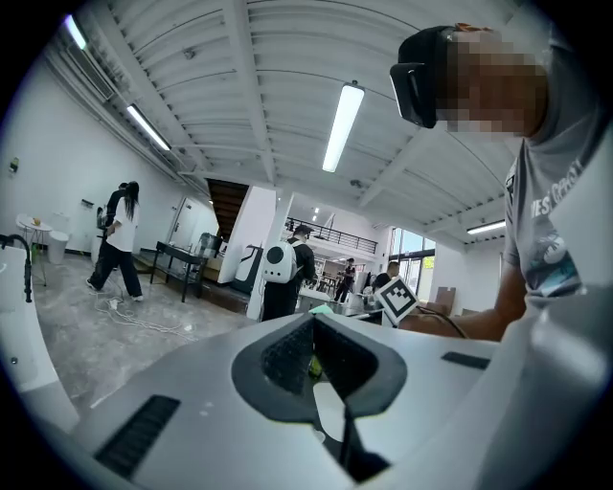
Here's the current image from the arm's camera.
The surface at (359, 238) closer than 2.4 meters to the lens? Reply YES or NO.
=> NO
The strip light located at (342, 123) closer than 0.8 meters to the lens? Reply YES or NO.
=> NO
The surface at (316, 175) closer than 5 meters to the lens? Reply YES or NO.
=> YES
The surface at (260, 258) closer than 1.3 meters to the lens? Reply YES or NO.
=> NO
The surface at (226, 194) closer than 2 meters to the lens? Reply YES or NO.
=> NO
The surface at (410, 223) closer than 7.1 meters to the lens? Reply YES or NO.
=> YES
